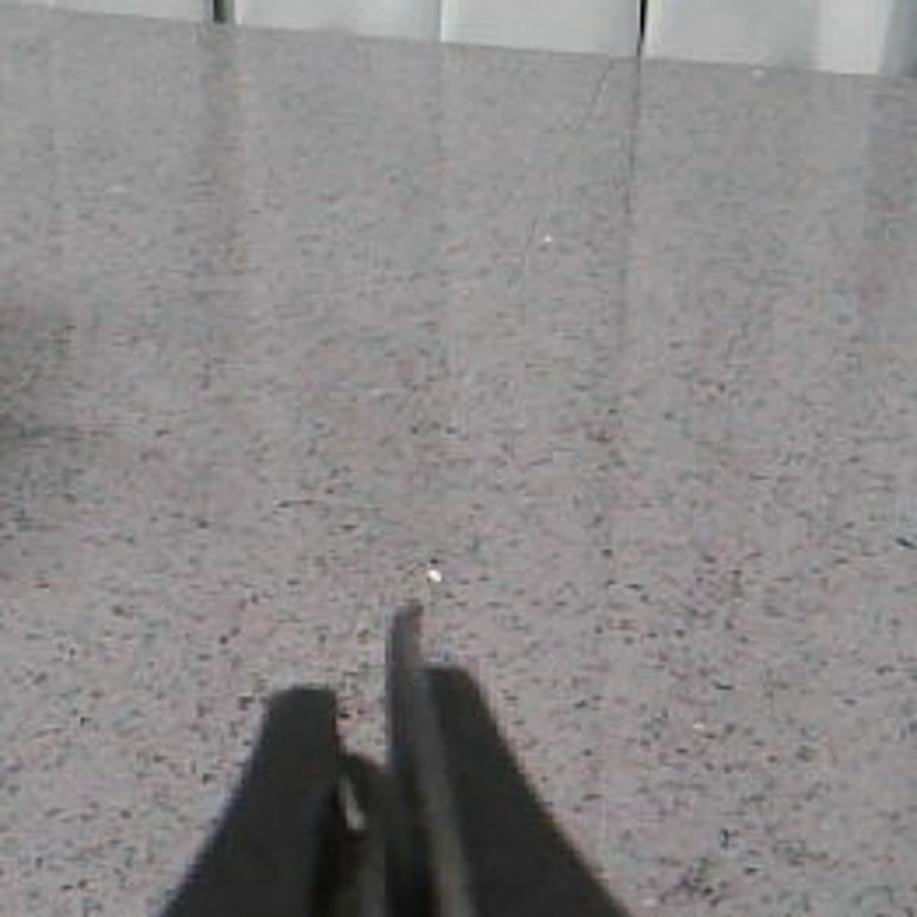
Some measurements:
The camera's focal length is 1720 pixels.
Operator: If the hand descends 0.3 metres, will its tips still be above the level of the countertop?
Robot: no
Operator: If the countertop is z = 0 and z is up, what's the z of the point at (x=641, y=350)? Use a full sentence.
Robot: The point at (x=641, y=350) is 0.000 metres above the countertop.
